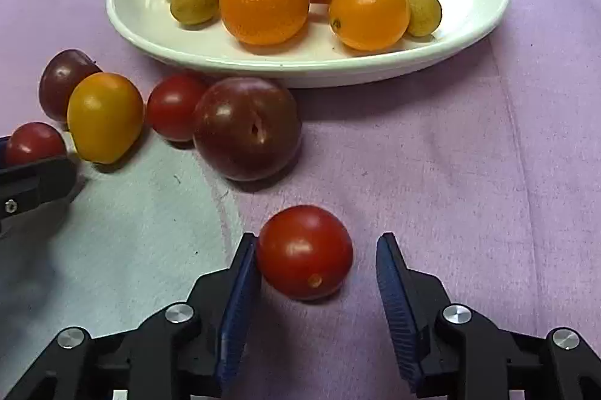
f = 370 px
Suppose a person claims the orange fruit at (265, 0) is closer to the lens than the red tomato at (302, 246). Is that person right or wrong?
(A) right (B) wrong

B

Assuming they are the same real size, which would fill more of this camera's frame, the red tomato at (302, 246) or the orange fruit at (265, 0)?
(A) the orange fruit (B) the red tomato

B

